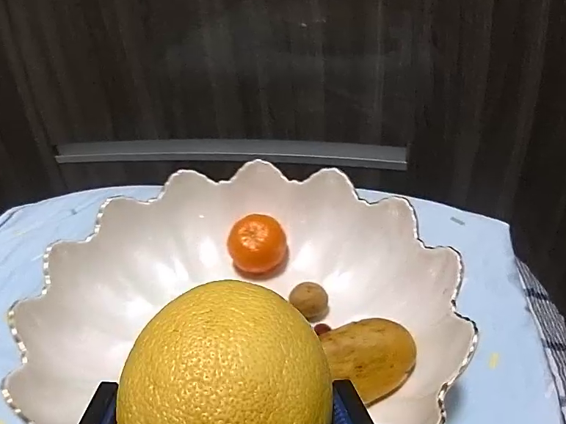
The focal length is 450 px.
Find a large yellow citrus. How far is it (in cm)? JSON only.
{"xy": [223, 406], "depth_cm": 8.8}
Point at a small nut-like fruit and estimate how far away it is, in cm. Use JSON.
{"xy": [309, 297], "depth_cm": 30.1}
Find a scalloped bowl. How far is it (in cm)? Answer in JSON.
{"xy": [150, 251], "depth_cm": 35.9}
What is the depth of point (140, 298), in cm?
34.9
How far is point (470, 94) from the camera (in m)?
0.492
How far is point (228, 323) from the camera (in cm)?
9.8
